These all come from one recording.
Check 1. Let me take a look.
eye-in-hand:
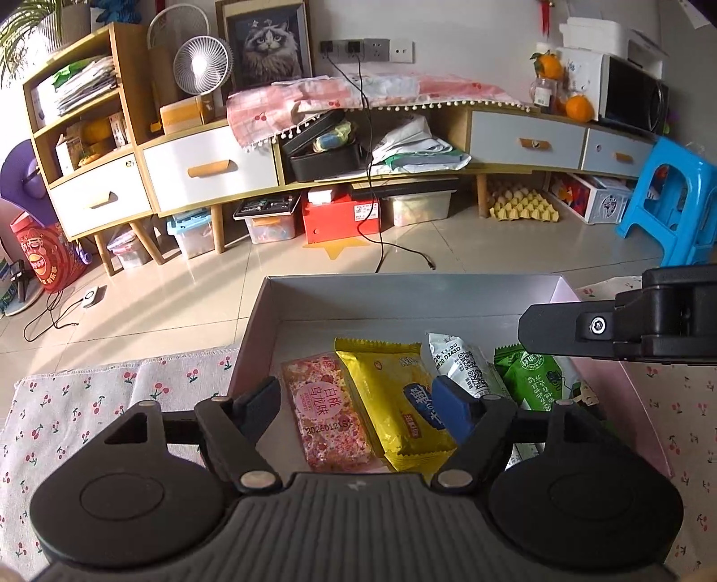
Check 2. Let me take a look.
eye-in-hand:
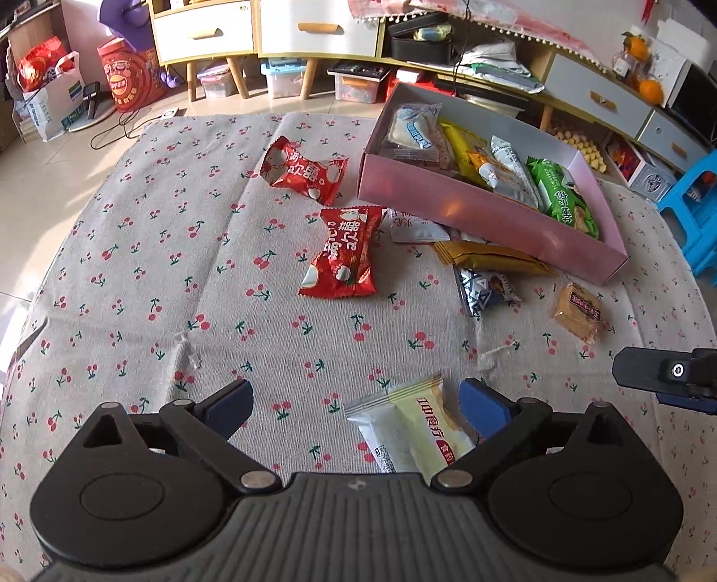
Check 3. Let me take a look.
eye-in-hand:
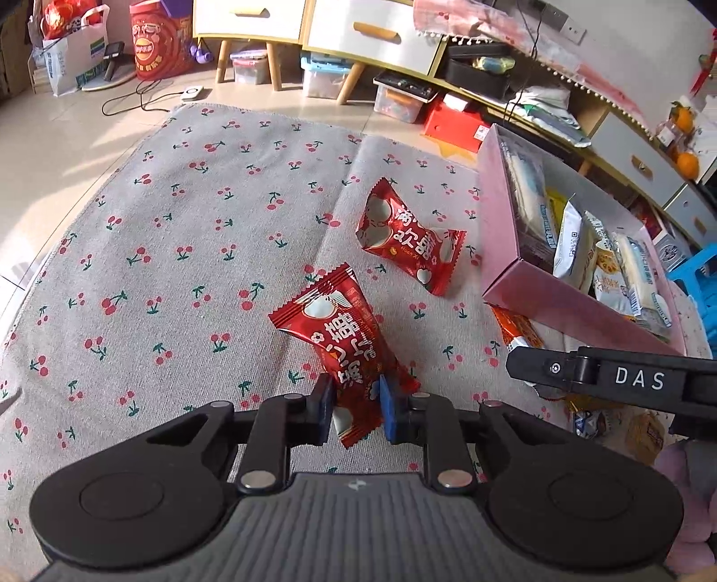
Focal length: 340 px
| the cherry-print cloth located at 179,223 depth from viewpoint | 197 mm |
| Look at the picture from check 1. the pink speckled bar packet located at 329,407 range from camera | 176 mm |
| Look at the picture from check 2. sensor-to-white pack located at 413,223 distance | 259 mm |
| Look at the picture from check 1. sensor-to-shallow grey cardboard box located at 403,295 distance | 258 mm |
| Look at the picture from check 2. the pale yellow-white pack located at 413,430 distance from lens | 175 mm |
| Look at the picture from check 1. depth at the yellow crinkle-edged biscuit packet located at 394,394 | 175 mm |
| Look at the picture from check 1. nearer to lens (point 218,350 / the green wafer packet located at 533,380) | the green wafer packet located at 533,380 |
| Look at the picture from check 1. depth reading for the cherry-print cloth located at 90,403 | 213 mm |
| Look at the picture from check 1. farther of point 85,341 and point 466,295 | point 85,341 |
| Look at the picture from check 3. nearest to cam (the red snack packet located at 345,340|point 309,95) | the red snack packet located at 345,340 |
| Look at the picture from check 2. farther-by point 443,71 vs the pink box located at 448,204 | 574 mm |
